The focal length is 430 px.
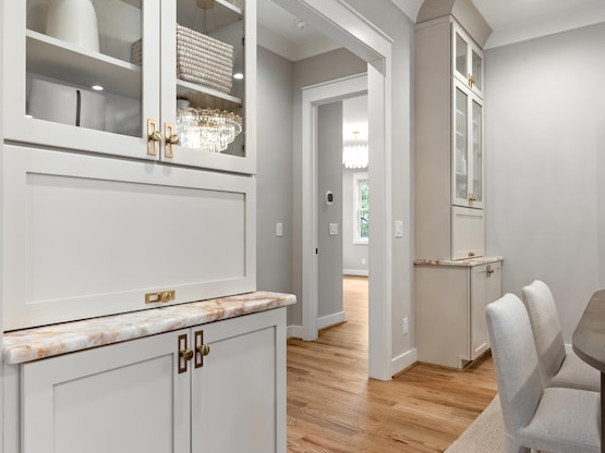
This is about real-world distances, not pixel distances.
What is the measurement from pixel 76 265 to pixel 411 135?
2.89m

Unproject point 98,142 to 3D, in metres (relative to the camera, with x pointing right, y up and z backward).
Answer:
(-0.57, 0.24, -1.17)

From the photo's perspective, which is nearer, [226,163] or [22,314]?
[22,314]

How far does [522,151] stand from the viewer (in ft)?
12.7

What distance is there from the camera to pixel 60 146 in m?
1.09

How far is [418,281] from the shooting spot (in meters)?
3.48

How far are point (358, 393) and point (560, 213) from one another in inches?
93.0

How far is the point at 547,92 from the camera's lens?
377 centimetres

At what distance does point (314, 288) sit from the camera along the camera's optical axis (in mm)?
4210

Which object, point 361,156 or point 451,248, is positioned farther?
point 361,156

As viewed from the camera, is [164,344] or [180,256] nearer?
[164,344]

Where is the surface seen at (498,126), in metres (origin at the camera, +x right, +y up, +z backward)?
(1.80, 0.91, -3.99)

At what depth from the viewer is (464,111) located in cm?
362

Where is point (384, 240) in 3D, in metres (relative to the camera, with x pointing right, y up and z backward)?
(0.59, -0.10, -3.11)

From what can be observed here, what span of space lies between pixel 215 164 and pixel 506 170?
3284mm

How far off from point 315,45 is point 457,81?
4.65 feet

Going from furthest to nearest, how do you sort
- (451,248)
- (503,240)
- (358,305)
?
(358,305)
(503,240)
(451,248)

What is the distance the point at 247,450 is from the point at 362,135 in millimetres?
7702

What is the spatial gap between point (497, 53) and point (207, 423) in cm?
405

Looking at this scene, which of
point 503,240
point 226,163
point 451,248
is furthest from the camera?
point 503,240

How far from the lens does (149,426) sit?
114 cm

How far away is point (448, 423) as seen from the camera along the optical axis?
241 cm

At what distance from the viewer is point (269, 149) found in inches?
155
